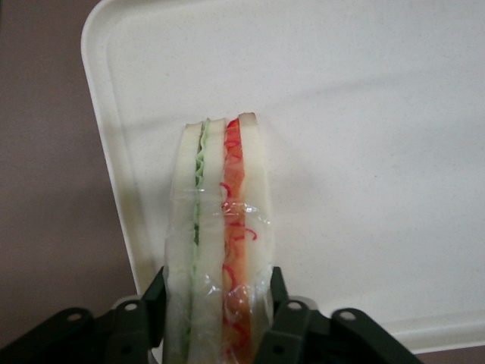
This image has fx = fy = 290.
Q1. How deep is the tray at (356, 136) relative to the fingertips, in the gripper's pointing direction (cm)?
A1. 4.7 centimetres

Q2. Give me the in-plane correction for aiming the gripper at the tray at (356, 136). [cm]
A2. Right: 8.8 centimetres; up: 7.9 centimetres

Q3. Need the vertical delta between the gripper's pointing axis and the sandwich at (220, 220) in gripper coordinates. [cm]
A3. Up: 3.9 centimetres

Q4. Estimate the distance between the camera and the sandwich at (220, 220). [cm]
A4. 14.2 centimetres

